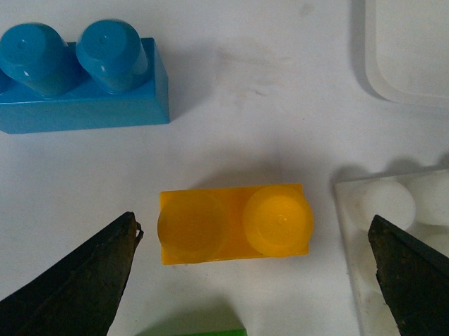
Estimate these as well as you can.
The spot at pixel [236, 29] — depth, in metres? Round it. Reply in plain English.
Measured from the camera, the spot at pixel [236, 29] is 0.18 meters away.

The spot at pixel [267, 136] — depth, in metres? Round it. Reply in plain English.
Measured from the camera, the spot at pixel [267, 136] is 0.17 meters away.

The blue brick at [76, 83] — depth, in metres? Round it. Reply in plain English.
Measured from the camera, the blue brick at [76, 83] is 0.13 meters away.

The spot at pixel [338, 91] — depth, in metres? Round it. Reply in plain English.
Measured from the camera, the spot at pixel [338, 91] is 0.18 meters away.

